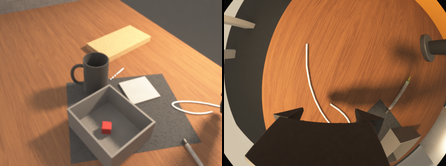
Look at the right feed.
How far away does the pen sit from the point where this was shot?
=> 6.1 inches
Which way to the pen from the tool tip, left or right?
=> right
